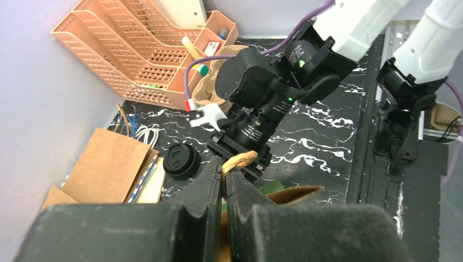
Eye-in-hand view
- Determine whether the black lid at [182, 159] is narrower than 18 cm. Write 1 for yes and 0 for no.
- 1
